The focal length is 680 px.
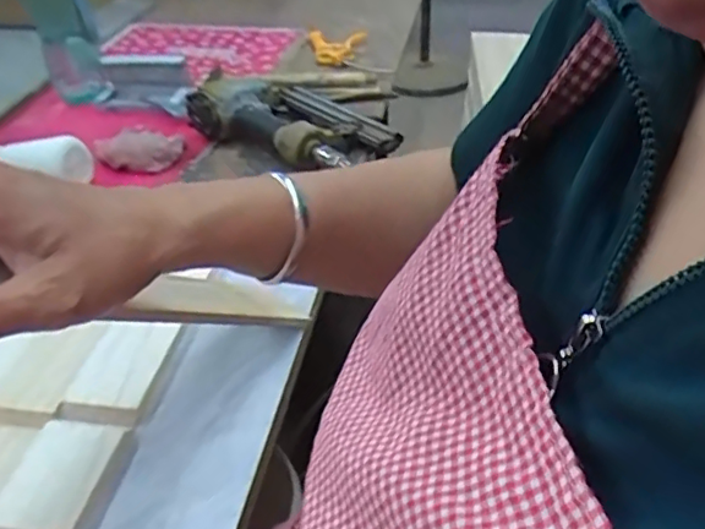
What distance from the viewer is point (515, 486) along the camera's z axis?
0.548ft

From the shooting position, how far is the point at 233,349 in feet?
1.786

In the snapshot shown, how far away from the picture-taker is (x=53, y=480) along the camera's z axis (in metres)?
0.436

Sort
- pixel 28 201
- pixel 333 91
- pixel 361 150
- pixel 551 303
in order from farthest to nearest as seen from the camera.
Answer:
pixel 333 91, pixel 361 150, pixel 28 201, pixel 551 303

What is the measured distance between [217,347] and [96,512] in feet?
0.520

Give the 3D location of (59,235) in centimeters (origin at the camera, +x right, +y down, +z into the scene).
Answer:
(-12.0, -1.2, 28.0)

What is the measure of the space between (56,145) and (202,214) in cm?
58.0

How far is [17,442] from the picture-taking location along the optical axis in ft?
1.514

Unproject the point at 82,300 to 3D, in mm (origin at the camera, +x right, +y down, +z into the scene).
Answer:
(-111, 15, 281)

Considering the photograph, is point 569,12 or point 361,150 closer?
point 569,12

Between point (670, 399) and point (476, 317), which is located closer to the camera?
point (670, 399)

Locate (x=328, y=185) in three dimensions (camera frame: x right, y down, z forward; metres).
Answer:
(-0.014, -0.045, 0.390)

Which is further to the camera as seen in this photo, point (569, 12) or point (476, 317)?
point (569, 12)

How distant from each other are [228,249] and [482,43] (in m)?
0.691

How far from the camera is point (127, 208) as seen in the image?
30.7 cm

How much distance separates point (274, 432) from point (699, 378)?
1.235 feet

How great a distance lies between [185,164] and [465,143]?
0.504m

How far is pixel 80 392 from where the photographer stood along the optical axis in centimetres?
49.6

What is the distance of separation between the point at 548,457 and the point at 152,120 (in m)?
0.877

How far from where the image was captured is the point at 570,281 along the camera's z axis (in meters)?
0.194

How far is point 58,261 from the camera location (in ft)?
0.911

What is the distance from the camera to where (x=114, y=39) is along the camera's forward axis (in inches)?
46.61

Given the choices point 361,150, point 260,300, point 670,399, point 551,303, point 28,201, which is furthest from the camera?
point 361,150
